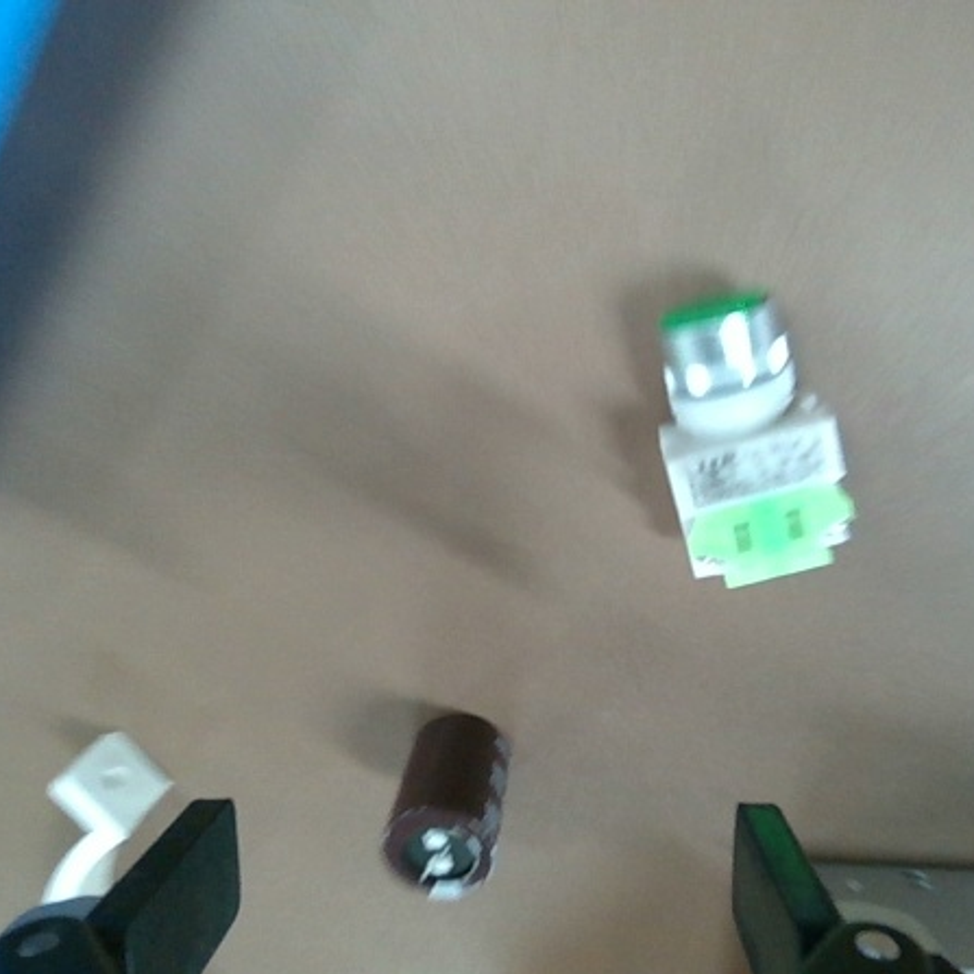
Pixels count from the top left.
length of the capacitor @ [447, 816]: 5.0 centimeters
the capacitor @ [447, 816] width, estimated: 2.8 centimeters
the capacitor @ [447, 816] depth estimate: 21.4 centimeters
